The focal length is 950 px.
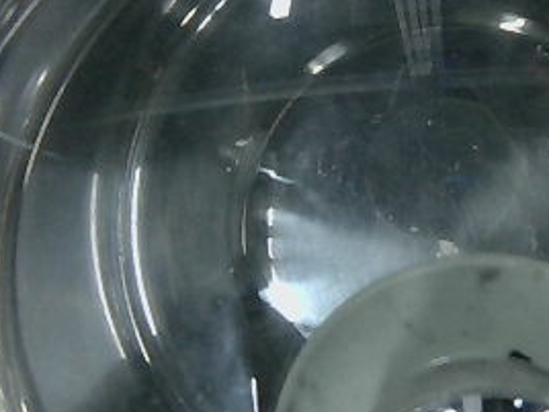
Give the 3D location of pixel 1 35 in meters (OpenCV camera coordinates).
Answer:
(-0.053, -0.033, 0.192)

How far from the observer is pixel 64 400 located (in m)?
0.233

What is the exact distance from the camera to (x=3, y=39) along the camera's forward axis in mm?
193

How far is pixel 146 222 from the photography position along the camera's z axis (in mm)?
265

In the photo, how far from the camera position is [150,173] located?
260mm

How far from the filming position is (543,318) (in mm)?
149

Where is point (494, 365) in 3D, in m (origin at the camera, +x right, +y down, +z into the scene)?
(0.033, 0.024, 0.141)

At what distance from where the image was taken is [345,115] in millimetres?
282

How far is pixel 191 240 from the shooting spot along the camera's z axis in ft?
0.910

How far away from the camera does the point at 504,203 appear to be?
28.4 cm

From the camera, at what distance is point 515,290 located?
0.496ft

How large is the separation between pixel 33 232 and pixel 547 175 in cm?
14.8

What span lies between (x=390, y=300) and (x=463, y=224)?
137 millimetres

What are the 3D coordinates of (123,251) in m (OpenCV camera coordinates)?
(-0.039, 0.012, 0.258)
